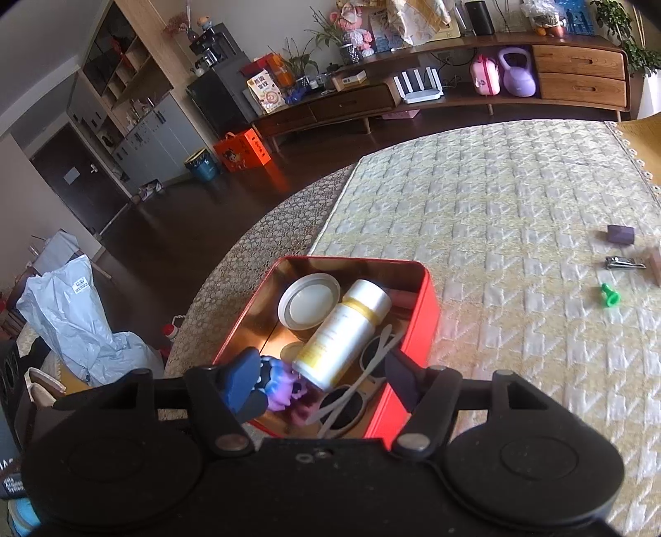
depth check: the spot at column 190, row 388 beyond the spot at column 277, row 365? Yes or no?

no

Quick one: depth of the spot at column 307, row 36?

about 1.63 m

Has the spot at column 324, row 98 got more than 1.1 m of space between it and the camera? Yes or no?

yes

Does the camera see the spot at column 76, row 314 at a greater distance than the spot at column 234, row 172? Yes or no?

no

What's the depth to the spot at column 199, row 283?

about 1.60 m

